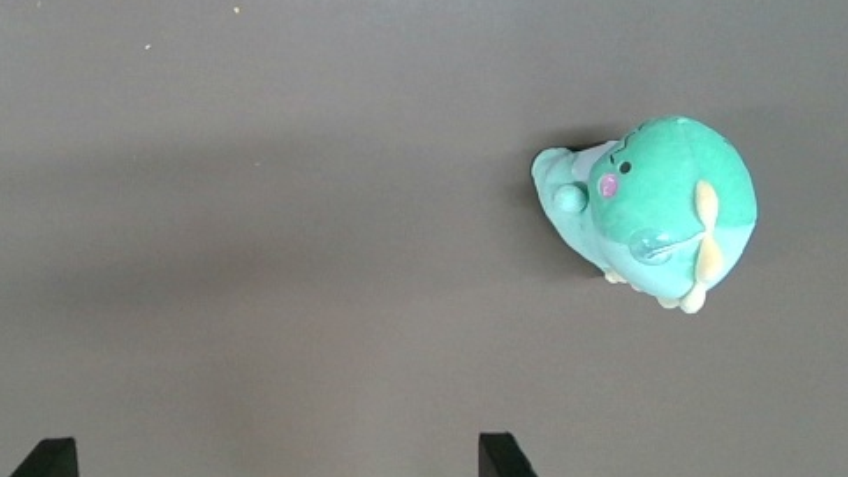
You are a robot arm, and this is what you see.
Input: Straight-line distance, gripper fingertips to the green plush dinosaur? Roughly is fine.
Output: about 35 cm
